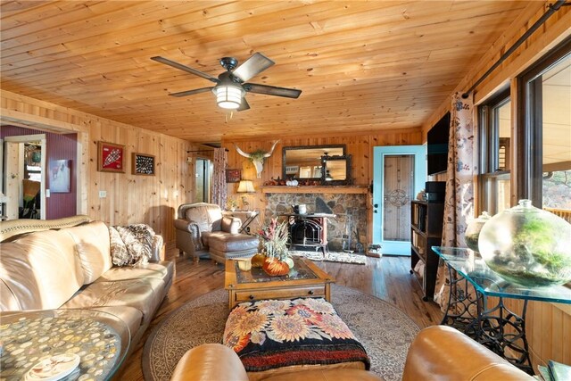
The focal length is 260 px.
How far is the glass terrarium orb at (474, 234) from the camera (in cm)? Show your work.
Opposite edges: (485, 211), (471, 250)
True size ≈ 28.8 cm
Size in the image = √((485 − 471)² + (250 − 211)²) = 41 px
Depth = focal length × true size ÷ size in the image = 260 × 28.8 ÷ 41 = 182.6 cm
